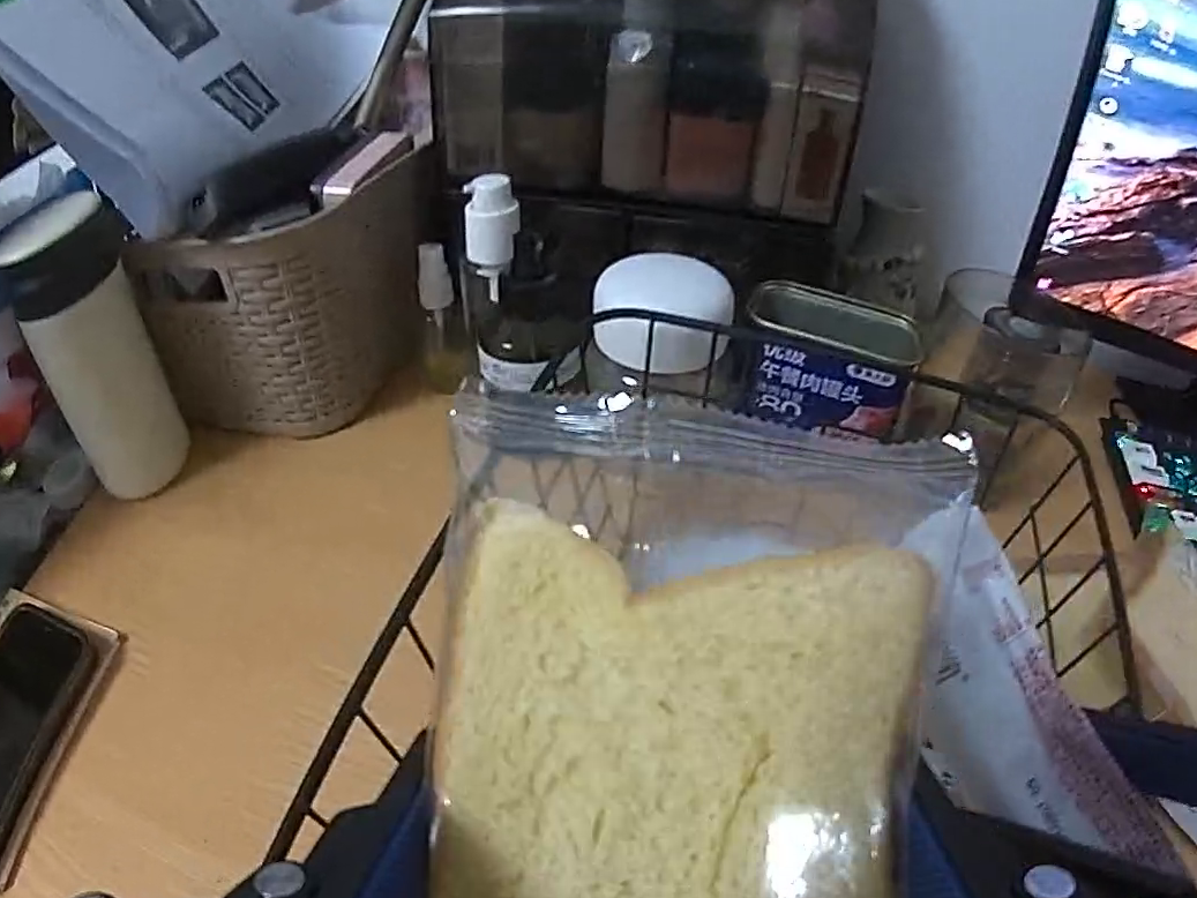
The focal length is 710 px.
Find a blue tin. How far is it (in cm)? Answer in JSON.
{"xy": [828, 367], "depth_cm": 34.5}
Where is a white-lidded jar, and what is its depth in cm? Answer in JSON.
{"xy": [667, 309], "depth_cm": 31.2}
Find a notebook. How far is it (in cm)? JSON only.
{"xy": [88, 691], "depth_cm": 25.8}
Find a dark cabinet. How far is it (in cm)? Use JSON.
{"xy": [655, 53], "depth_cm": 30.6}
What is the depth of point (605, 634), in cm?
10.4
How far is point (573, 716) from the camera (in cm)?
9.9
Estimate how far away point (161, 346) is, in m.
0.330
